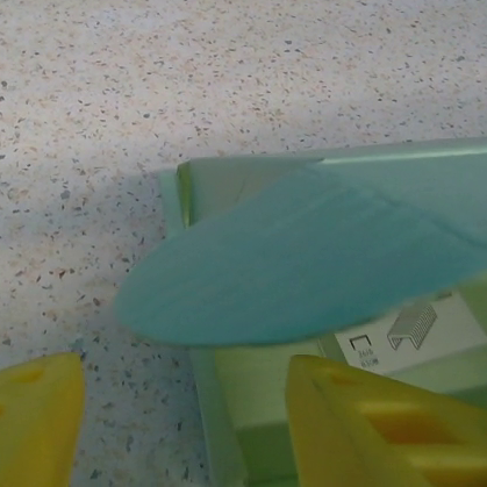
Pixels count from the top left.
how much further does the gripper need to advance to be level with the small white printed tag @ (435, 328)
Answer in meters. 0.070 meters
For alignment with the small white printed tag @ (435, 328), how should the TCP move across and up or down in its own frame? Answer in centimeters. 9.8 centimeters to the right, then 4.7 centimeters down
